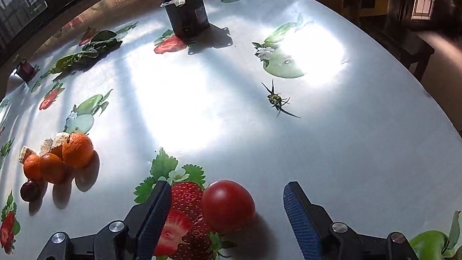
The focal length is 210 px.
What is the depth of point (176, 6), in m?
0.26
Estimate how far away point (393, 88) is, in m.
0.12
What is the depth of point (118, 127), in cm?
20.0
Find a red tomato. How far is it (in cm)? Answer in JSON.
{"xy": [228, 210], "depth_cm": 10.6}
